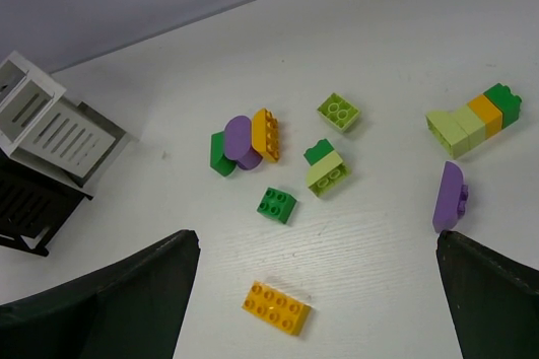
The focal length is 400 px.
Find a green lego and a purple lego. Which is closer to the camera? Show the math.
Green lego: at (340, 114), depth: about 46.0 cm
Purple lego: at (453, 194), depth: about 36.4 cm
Depths: 36.4 < 46.0
Answer: purple lego
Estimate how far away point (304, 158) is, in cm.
47.8
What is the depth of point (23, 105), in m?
0.538
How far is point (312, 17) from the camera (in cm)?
57.0
